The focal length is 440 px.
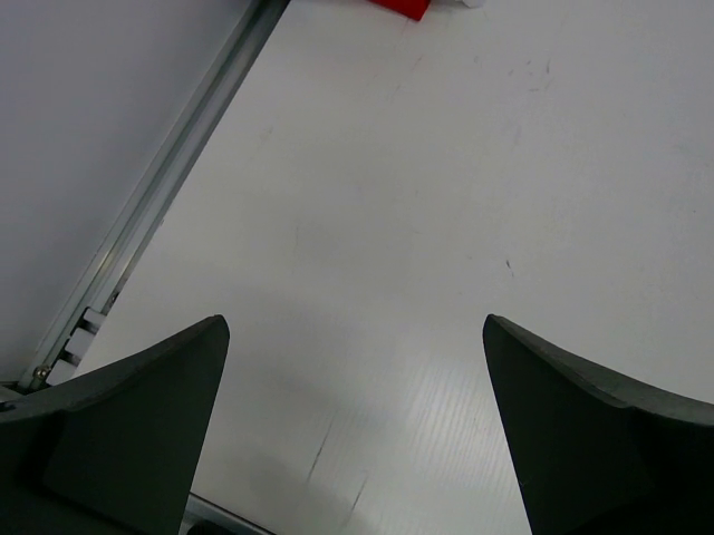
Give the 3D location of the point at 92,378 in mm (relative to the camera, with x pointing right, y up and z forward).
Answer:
(-56, -22, 91)

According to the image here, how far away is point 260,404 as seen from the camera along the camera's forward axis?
1.147ft

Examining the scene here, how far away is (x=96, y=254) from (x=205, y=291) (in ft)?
0.384

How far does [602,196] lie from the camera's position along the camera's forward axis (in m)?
0.395

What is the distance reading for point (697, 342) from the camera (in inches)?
14.38

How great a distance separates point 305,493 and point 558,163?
359 mm

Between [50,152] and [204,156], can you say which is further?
[204,156]

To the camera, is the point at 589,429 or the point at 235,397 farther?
the point at 235,397

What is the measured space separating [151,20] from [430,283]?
0.313 metres

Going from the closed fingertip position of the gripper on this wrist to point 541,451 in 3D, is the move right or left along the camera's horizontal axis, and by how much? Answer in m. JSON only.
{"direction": "right", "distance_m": 0.045}

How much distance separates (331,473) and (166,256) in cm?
22.6

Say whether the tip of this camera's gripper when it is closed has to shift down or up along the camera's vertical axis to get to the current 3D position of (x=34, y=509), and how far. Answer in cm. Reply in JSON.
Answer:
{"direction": "down", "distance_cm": 1.8}

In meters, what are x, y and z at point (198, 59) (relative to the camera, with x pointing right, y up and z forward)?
(-0.154, 0.205, 0.414)

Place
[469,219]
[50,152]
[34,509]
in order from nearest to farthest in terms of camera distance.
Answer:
[34,509] < [50,152] < [469,219]

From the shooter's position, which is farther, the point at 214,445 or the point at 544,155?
the point at 544,155

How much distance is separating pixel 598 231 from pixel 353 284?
0.224 meters

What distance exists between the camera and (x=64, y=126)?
1.047ft

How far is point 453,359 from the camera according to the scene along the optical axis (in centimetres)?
36.0

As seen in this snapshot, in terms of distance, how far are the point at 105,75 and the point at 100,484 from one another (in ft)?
1.156

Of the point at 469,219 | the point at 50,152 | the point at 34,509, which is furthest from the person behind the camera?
the point at 469,219

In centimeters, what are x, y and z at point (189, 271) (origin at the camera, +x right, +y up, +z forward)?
(-14.6, 0.3, 37.4)

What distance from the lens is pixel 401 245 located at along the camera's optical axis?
1.253 ft

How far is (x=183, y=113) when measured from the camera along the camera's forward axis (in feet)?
1.375

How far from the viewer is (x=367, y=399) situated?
0.352 meters

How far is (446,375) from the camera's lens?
357 millimetres

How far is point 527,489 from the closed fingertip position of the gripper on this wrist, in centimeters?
7.0

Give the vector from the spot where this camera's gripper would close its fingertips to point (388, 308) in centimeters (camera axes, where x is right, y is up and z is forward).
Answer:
(2.6, -1.1, 21.9)
